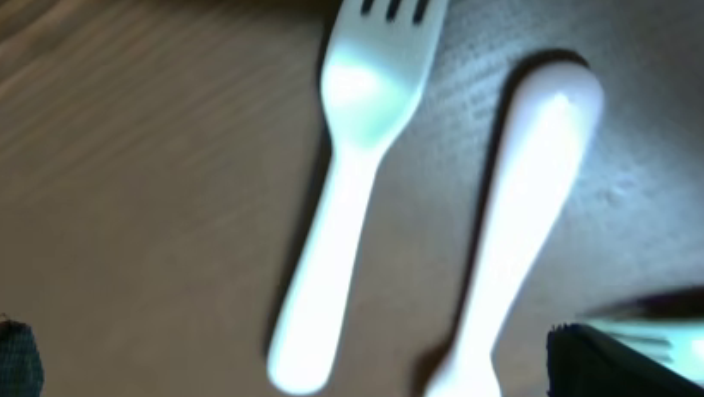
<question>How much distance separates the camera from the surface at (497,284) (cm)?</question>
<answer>18.2 centimetres</answer>
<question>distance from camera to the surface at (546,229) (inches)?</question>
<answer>6.7 inches</answer>
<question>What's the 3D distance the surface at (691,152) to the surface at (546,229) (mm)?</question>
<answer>41 millimetres</answer>
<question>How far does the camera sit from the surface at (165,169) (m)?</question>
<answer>0.158 metres</answer>
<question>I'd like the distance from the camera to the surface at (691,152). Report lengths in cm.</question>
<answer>15.7 centimetres</answer>
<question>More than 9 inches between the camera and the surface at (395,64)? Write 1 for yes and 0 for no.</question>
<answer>0</answer>
